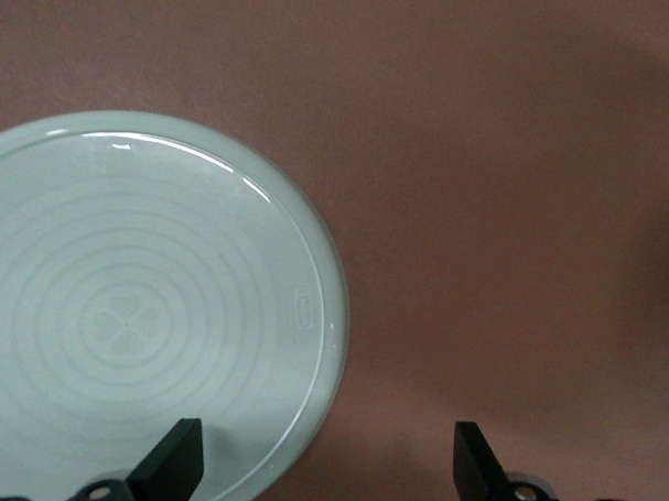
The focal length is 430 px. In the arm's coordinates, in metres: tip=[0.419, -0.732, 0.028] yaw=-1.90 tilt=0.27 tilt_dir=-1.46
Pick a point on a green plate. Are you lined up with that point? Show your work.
Green plate: at (144, 319)
Where the gripper would land: (319, 412)
Offset right in the image ≈ -0.071 m
Offset up in the image ≈ 0.043 m
Image right, in the arm's axes = (cos(yaw), sin(yaw)) = (cos(-1.90), sin(-1.90)) = (-0.323, -0.946)
Image up, in the arm's axes = (-sin(yaw), cos(yaw)) = (0.946, -0.323)
Move = offset right × image right + offset up × image up = -0.071 × (-0.323, -0.946) + 0.043 × (0.946, -0.323) = (0.064, 0.053) m
New position = tip + move = (0.419, -0.732) + (0.064, 0.053) = (0.483, -0.679) m
Length of the move = √(0.064² + 0.053²) = 0.083 m
Lined up (within 0.02 m)? 0.083 ≥ 0.02, so no
